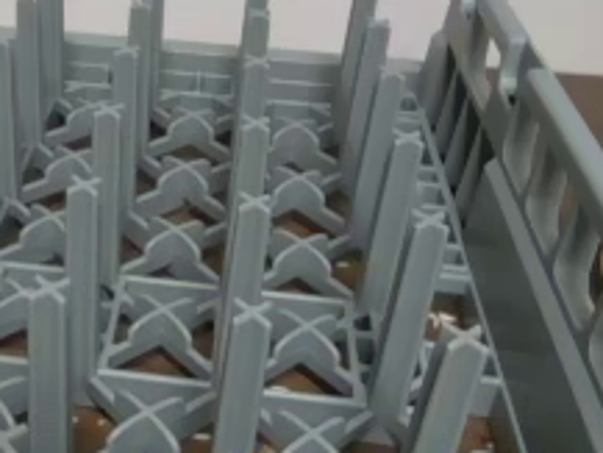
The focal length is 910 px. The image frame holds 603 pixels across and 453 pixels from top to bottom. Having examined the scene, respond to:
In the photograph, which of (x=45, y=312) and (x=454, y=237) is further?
(x=454, y=237)

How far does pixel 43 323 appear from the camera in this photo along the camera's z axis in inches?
9.07

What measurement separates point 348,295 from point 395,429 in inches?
2.73

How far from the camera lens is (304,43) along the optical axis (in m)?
0.610

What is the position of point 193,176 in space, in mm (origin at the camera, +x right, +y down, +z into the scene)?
(-51, -23, 418)

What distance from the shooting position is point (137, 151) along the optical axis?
433 mm

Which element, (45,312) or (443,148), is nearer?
(45,312)

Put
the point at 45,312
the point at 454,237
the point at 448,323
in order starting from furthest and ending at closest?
the point at 454,237 → the point at 448,323 → the point at 45,312

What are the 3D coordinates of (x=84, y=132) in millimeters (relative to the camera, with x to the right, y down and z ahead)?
(-112, -49, 457)

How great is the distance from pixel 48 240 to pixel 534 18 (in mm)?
375

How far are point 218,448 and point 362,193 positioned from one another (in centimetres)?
16.6

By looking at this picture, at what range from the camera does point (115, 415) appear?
0.298 metres

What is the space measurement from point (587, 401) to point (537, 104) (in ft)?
0.385

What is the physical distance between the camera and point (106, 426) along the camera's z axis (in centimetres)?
29.7

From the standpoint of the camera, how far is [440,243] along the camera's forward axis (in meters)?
0.290

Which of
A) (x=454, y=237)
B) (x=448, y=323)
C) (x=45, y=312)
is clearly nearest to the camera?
(x=45, y=312)

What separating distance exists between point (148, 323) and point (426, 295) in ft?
0.332

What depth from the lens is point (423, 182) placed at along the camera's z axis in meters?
0.434

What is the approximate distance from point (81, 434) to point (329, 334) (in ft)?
0.333

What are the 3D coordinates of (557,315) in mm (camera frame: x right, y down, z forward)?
(79, 28, 315)

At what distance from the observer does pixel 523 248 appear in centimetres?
34.9

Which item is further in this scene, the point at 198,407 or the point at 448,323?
the point at 448,323

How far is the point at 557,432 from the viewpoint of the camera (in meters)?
0.304
